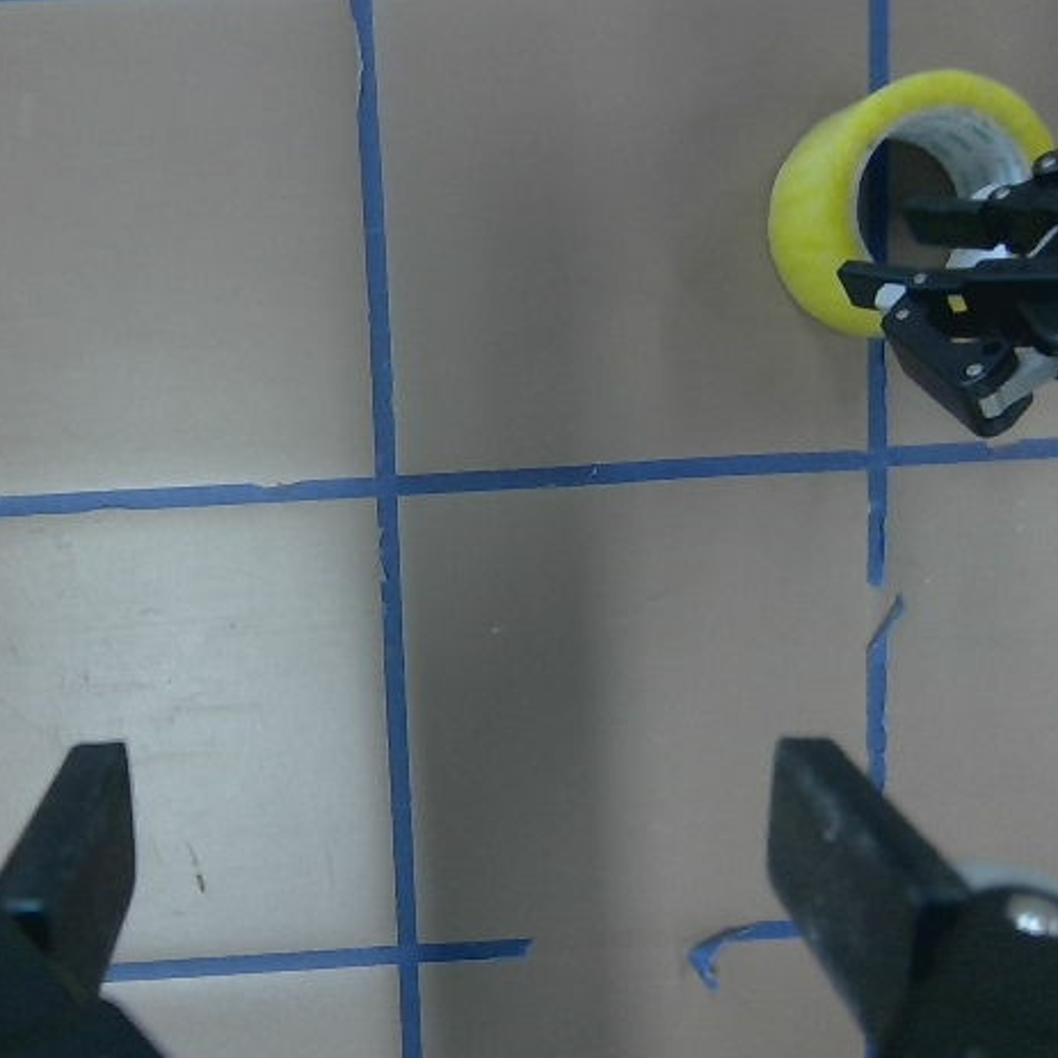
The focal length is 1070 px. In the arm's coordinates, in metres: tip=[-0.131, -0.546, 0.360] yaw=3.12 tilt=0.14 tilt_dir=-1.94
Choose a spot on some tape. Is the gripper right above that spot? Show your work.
Tape: at (972, 122)
Spot straight below the gripper: (381, 527)
Error right in the picture ~ 0.259 m
Error up in the picture ~ 0.177 m
Picture right, in the arm's axes = (cos(yaw), sin(yaw)) = (cos(3.12), sin(3.12)) = (-1.000, 0.022)
Picture up, in the arm's axes = (-sin(yaw), cos(yaw)) = (-0.022, -1.000)
Move = error right * picture right + error up * picture up = 0.259 * (-1.000, 0.022) + 0.177 * (-0.022, -1.000) = (-0.263, -0.171) m
Goal = tip + move = (-0.131, -0.546) + (-0.263, -0.171) = (-0.394, -0.717) m
Length of the move = sqrt((-0.263)**2 + (-0.171)**2) = 0.314 m
Lined up (within 0.02 m)? 0.314 >= 0.02, so no
